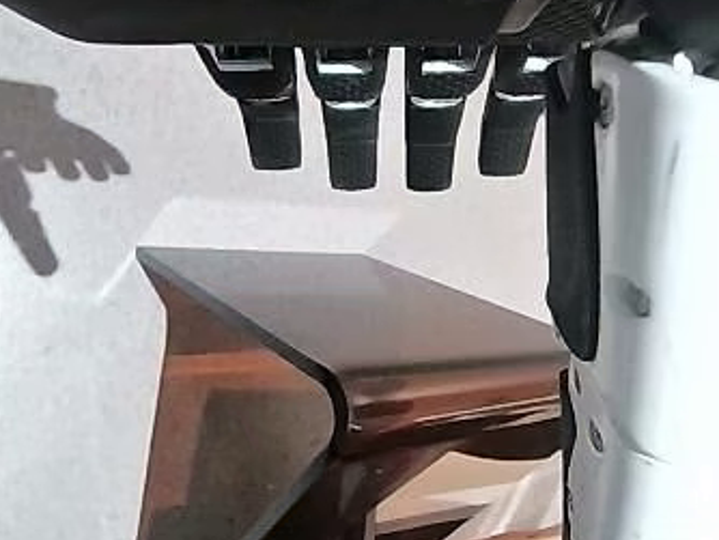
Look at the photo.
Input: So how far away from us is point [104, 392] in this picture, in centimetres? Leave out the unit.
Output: 66.0
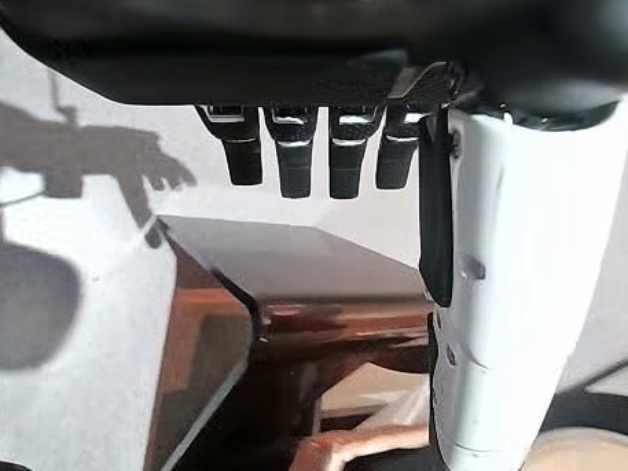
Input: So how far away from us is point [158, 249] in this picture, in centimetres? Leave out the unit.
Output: 63.2
